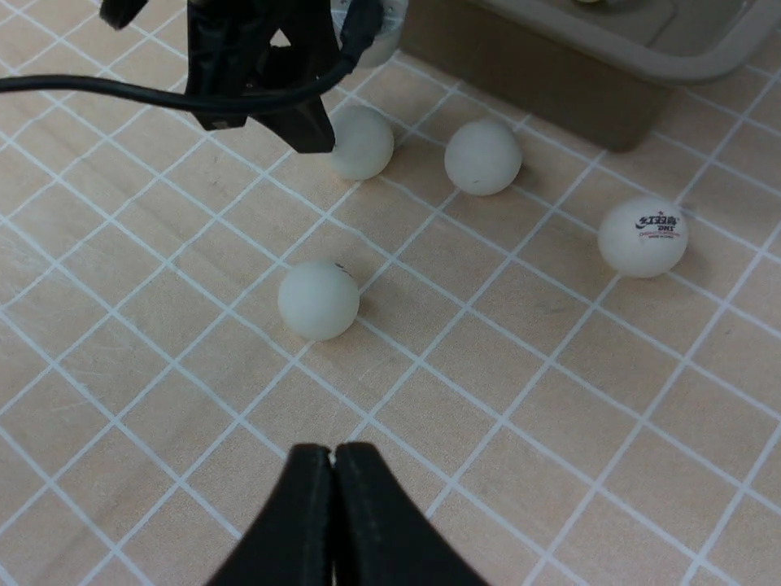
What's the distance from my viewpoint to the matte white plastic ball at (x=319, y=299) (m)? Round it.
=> 0.35 m.
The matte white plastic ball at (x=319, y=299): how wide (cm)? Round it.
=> 4 cm.
